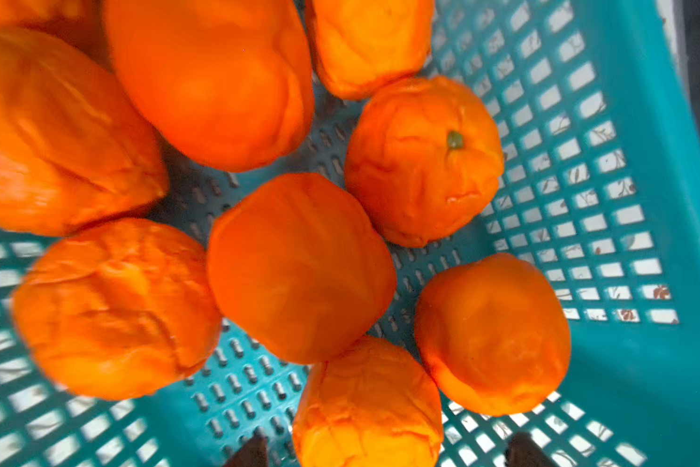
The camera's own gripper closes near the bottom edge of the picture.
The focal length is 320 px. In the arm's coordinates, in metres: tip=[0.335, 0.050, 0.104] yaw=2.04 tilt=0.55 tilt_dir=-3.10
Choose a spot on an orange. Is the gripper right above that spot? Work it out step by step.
Orange: pixel (367, 431)
Going straight down, the gripper lands at: (378, 420)
Error right in the picture ≈ -0.004 m
Error up in the picture ≈ -0.002 m
Picture right, in the arm's axes = (cos(yaw), sin(yaw)) = (cos(2.04), sin(2.04)) = (-0.452, 0.892)
Picture up, in the arm's axes = (-sin(yaw), cos(yaw)) = (-0.892, -0.452)
Move = error right * picture right + error up * picture up = -0.004 * (-0.452, 0.892) + (-0.002) * (-0.892, -0.452) = (0.004, -0.003) m
New position = tip + move = (0.335, 0.050) + (0.004, -0.003) = (0.339, 0.047) m
Length of the move = sqrt(0.004^2 + (-0.003)^2) = 0.005 m
Lined up (within 0.02 m)? 0.005 < 0.02, so yes
